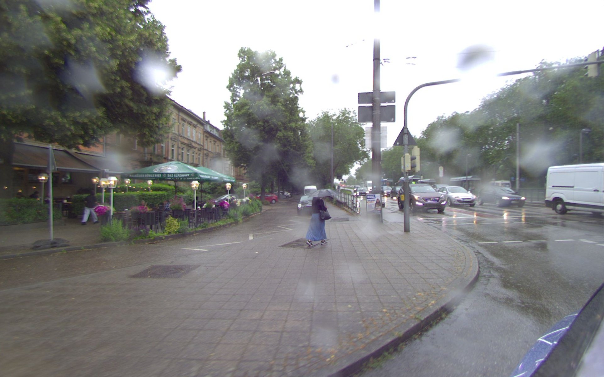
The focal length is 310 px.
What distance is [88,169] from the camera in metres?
21.8

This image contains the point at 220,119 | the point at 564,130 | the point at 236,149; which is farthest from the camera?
the point at 564,130

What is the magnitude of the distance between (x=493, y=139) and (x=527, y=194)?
5077 centimetres

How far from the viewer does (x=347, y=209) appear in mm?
21806

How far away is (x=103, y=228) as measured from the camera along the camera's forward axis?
10610mm

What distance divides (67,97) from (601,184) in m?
22.5

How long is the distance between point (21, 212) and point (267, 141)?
2635 centimetres

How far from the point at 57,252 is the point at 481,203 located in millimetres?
25914

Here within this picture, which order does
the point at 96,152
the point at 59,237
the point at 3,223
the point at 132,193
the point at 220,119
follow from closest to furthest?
the point at 59,237 < the point at 3,223 < the point at 132,193 < the point at 96,152 < the point at 220,119

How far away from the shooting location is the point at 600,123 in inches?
1617

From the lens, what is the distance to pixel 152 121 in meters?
14.8

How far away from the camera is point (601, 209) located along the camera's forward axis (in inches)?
542

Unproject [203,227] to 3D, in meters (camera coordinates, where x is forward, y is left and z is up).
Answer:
(14.51, 4.41, -1.91)

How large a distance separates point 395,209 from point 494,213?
589cm

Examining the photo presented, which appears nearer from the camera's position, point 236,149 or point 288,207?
point 288,207

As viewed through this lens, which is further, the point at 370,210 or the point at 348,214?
the point at 348,214

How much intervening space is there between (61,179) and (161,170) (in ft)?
51.0

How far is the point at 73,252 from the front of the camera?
30.5ft

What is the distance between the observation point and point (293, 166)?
36.8 meters

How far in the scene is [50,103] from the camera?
1143cm

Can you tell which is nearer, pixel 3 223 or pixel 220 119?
pixel 3 223

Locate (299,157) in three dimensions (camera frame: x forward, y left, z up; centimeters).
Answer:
(3696, -22, 317)

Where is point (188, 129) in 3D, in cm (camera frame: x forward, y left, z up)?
(4745, 1662, 813)
